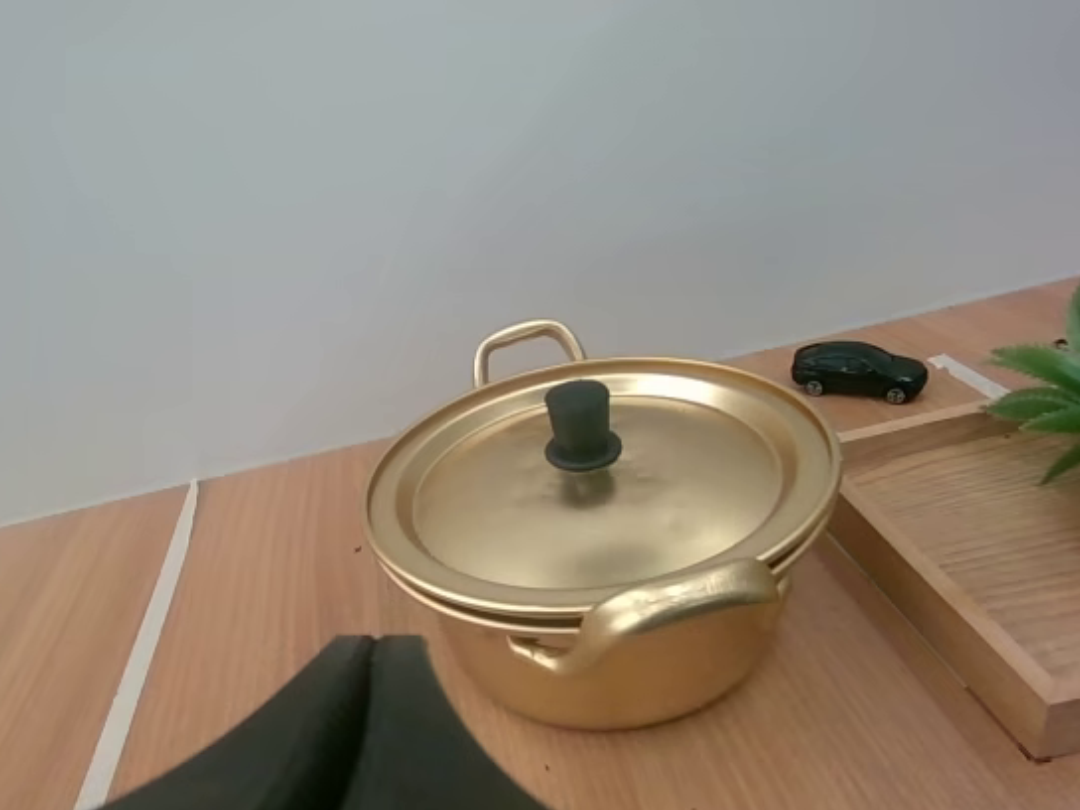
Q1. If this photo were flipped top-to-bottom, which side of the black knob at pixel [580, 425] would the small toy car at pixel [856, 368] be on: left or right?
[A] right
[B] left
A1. A

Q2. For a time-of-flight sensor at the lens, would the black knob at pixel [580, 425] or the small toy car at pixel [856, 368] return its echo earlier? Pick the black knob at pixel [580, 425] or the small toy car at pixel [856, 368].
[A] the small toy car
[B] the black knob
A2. B

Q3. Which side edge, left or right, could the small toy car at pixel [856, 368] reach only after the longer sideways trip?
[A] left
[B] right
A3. A

